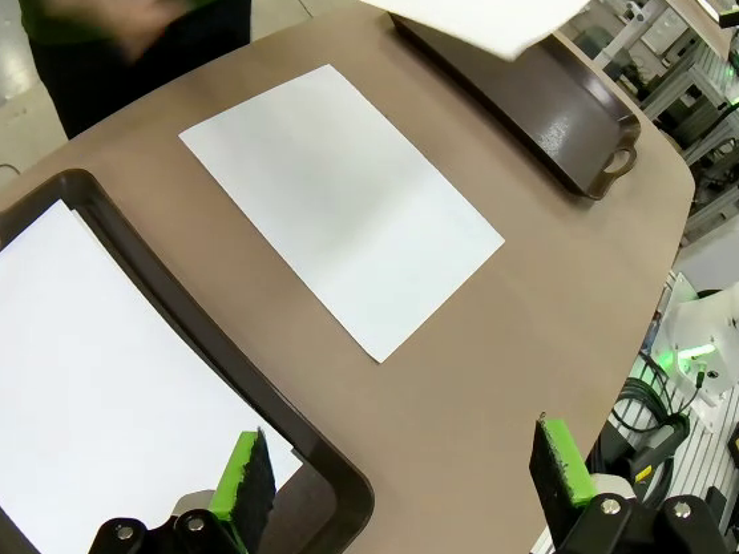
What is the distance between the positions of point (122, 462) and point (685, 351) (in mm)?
827

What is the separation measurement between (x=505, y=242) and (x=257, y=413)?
12.74 inches

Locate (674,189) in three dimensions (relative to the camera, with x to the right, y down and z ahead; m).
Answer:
(0.528, -0.159, 0.709)

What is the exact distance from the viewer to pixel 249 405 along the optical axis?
14.14 inches

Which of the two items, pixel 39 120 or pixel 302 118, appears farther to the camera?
pixel 39 120

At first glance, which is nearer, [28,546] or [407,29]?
[28,546]

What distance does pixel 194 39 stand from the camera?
0.535 m

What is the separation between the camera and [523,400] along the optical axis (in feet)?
1.472

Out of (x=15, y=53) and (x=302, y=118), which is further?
(x=15, y=53)

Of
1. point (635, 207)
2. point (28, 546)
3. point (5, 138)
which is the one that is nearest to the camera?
point (28, 546)

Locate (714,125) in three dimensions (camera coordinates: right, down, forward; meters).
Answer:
(1.431, -0.656, 1.571)

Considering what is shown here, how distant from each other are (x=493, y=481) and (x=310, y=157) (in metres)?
0.364

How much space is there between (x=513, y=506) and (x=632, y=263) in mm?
375

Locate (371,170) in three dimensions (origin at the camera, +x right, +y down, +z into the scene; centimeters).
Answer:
(0.2, -11.2, 49.5)

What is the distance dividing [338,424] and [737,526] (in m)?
0.884

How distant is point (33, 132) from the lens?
1.322m

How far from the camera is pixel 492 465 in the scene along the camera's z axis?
411mm

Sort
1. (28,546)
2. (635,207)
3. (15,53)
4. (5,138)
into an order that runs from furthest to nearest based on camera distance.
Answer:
(15,53)
(5,138)
(635,207)
(28,546)

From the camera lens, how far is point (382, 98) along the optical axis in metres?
0.545

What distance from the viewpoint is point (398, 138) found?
526 millimetres

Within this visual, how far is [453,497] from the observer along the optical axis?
0.387 m

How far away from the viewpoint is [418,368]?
425 mm

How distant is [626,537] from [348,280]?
1.192ft
